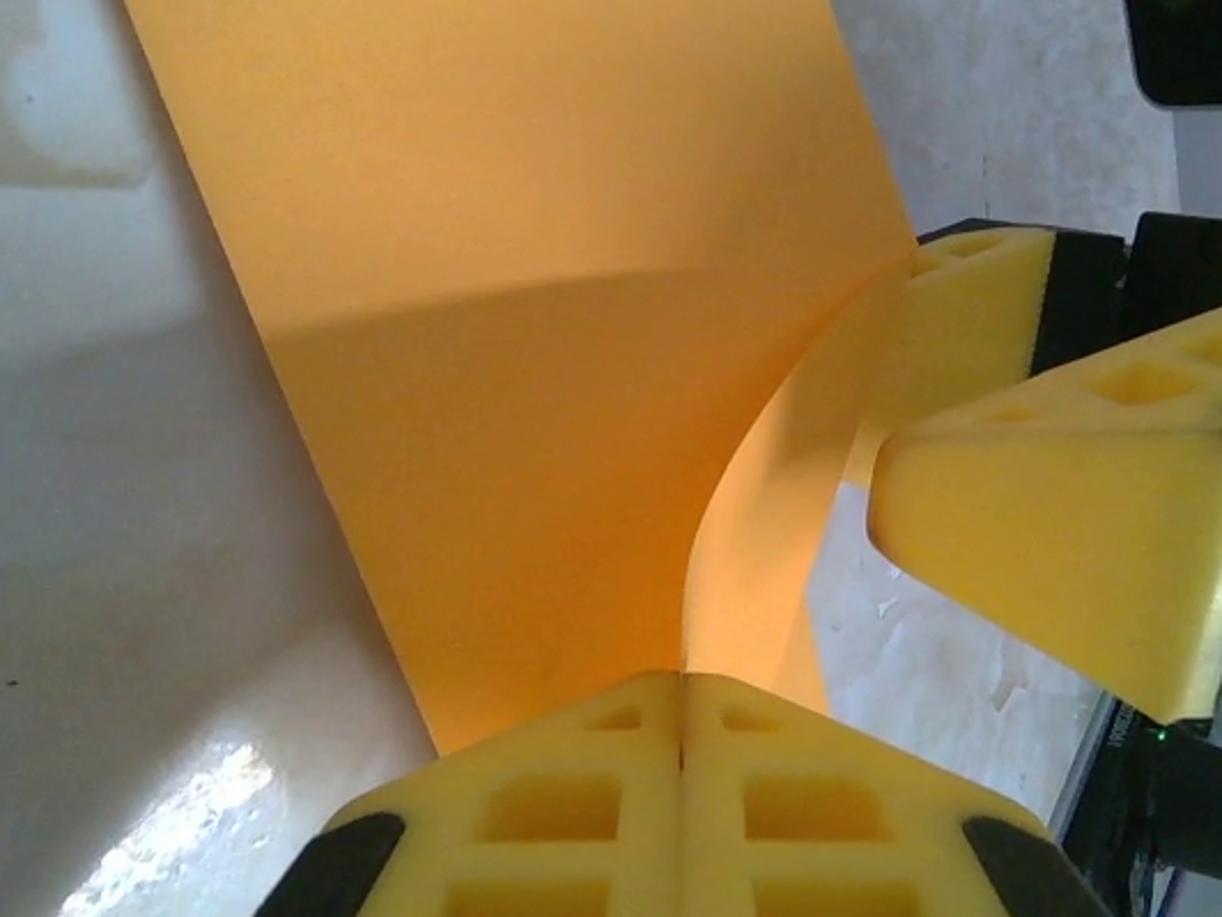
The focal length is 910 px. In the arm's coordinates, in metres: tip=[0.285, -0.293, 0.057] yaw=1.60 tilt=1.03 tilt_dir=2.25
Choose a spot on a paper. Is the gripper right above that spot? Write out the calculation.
Paper: at (513, 97)
Going straight down, the gripper lands at: (452, 671)
Error right in the image ≈ 0.001 m
Error up in the image ≈ 0.075 m
Image right, in the arm's axes = (cos(yaw), sin(yaw)) = (cos(1.60), sin(1.60)) = (-0.029, 1.000)
Image up, in the arm's axes = (-sin(yaw), cos(yaw)) = (-1.000, -0.029)
Move = error right × image right + error up × image up = 0.001 × (-0.029, 1.000) + 0.075 × (-1.000, -0.029) = (-0.075, -0.001) m
Goal = tip + move = (0.285, -0.293) + (-0.075, -0.001) = (0.210, -0.294) m
Distance to move = √((-0.075)² + (-0.001)²) = 0.075 m
Lined up (within 0.02 m)? 0.075 ≥ 0.02, so no
